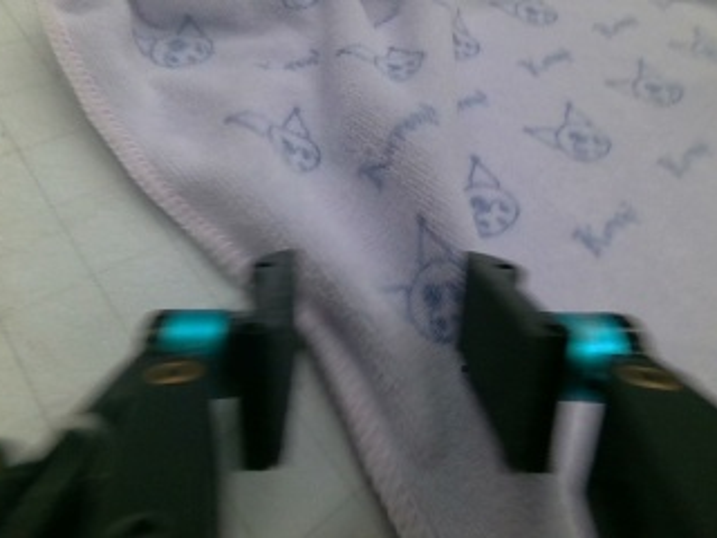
sensor-to-point (525, 346) distance:
7.5cm.
depth order point (648, 388) vs point (99, 68) - farther:
Point (99, 68).
depth difference (point (590, 294) farther than point (700, 471)):
6.6cm.
